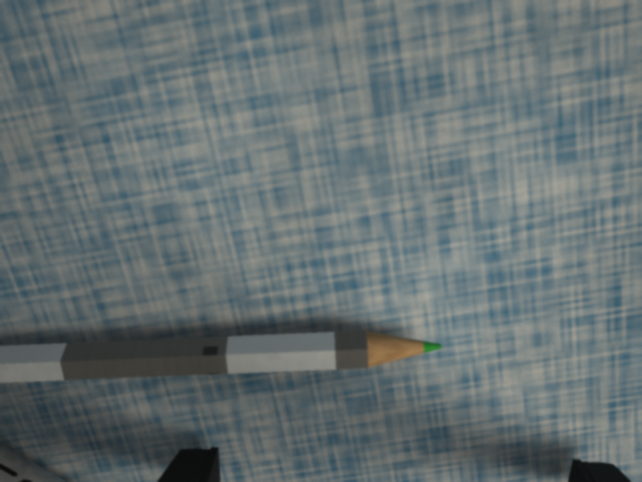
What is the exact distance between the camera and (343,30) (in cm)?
10.2

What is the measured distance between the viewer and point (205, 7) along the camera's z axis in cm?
10.1

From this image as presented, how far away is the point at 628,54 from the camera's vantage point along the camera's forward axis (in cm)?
10.2

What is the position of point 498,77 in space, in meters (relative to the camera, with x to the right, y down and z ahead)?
(0.036, -0.033, 0.104)

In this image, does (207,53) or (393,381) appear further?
(393,381)

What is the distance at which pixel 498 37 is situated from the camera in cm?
10.2

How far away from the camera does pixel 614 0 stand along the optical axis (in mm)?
99

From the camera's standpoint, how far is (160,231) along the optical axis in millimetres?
115

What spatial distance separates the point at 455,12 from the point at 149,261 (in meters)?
0.083

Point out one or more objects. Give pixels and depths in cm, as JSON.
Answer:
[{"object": "pencil", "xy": [205, 355], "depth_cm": 11.4}]

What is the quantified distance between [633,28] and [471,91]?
33mm

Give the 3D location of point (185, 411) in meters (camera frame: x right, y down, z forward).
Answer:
(-0.034, 0.043, 0.129)

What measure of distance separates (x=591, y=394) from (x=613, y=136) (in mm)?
62

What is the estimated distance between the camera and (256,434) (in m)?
0.131

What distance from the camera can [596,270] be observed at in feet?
0.380

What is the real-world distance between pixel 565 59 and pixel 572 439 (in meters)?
0.091
